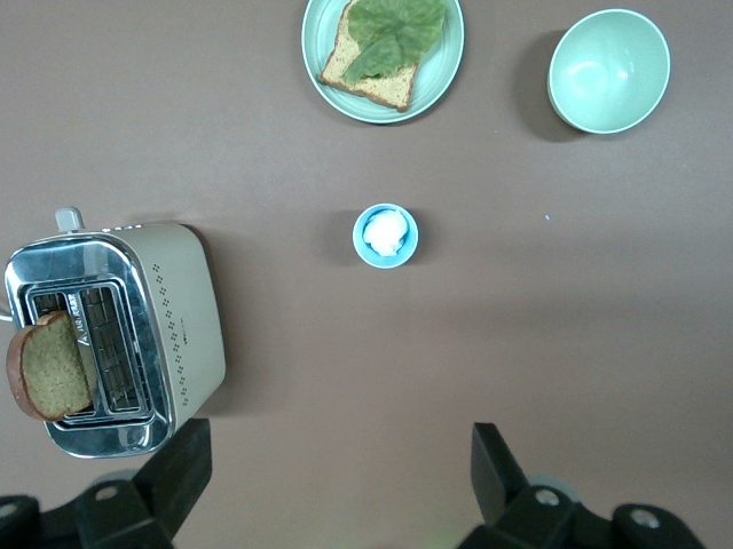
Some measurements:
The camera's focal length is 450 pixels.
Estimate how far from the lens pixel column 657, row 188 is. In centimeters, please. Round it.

57 centimeters.

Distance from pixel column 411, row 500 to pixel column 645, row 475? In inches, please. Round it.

14 inches.

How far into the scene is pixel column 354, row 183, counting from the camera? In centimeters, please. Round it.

59 centimeters.

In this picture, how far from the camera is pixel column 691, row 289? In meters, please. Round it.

0.59 meters.

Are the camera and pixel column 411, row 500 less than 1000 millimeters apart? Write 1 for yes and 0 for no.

1

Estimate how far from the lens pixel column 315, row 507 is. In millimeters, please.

685 millimeters.

